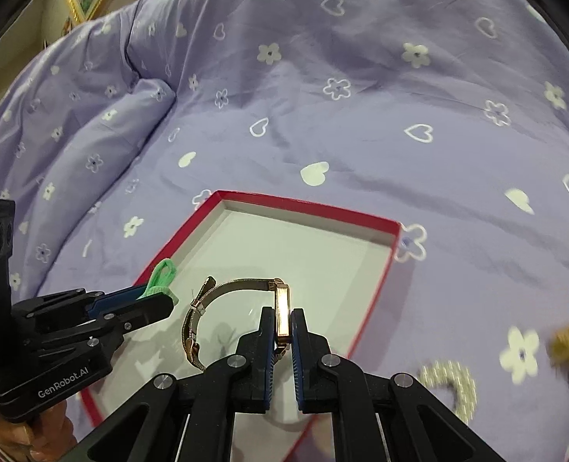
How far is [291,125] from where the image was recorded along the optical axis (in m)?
0.326

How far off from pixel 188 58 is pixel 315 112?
374 mm

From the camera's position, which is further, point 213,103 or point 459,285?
point 213,103

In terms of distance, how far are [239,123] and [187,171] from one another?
0.122 meters

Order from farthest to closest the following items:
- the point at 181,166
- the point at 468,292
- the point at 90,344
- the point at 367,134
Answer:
the point at 181,166 → the point at 367,134 → the point at 468,292 → the point at 90,344

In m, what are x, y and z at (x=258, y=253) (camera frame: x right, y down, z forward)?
(-0.025, 0.022, 0.227)

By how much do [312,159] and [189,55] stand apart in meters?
0.429

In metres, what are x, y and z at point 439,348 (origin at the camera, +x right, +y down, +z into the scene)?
(0.105, 0.075, 0.121)

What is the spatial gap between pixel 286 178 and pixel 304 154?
1.68 inches

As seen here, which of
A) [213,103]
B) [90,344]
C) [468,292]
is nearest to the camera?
[90,344]

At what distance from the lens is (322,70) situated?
12.30 inches

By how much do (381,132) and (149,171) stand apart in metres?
0.426

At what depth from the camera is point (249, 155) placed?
33.6 cm

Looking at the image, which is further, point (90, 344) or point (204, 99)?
point (204, 99)

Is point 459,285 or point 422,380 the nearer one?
point 422,380

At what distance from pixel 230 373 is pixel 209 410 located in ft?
0.058

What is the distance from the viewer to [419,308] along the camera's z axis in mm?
146

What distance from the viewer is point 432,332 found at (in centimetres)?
13.0

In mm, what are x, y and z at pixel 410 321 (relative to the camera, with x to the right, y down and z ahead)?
(89, 61, 142)

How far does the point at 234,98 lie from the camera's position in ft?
1.313

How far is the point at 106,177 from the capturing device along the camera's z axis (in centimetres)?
45.0

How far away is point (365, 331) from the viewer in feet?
0.486

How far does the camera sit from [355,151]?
0.882ft
